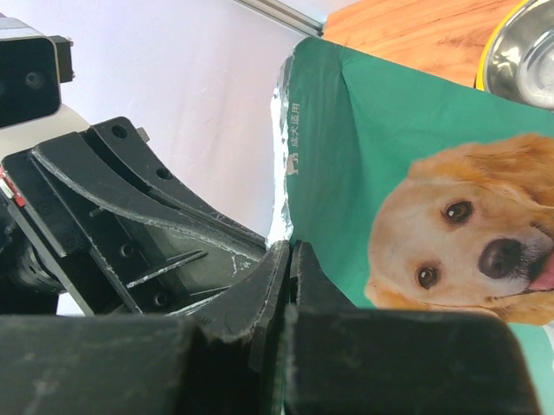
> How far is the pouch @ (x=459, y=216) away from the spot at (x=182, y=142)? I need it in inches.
27.8 in
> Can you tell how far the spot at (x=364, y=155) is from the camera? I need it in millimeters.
163 mm
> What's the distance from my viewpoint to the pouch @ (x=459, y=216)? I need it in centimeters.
17.0 cm
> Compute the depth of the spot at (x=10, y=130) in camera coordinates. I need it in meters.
0.187 m
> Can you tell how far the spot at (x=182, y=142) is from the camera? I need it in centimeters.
79.9 cm
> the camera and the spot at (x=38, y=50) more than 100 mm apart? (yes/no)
Yes
